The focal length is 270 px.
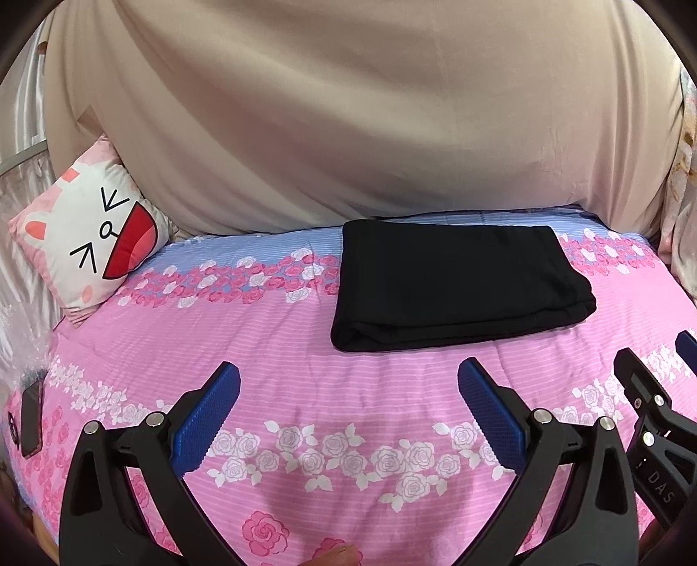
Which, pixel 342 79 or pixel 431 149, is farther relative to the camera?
pixel 431 149

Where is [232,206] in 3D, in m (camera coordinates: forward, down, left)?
(0.478, -0.152, 0.224)

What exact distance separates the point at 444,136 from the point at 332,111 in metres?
0.153

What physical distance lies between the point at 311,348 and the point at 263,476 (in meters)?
0.146

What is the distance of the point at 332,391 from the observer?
23.4 cm

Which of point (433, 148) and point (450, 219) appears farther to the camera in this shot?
point (450, 219)

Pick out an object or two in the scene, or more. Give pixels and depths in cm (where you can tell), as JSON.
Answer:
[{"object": "black pants", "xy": [458, 287], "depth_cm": 26.7}, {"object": "pink flowered bedspread", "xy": [304, 348], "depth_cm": 28.2}, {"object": "cartoon cushion", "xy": [91, 235]}, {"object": "dark phone", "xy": [31, 418]}, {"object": "beige sheet", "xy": [348, 109], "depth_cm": 29.7}]

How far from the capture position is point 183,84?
0.285 metres

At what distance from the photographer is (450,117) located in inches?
11.39

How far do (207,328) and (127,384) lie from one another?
0.145m

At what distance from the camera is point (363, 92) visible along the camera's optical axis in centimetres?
28.0

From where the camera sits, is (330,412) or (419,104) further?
(419,104)

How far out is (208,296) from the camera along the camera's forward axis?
0.387 m

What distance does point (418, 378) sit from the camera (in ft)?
0.766

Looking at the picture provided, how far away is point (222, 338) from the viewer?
1.009ft

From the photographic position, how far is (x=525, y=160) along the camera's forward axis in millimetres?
319

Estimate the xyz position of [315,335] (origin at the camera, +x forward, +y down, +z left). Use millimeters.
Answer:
(296, 58, 36)

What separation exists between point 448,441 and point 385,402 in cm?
6.6
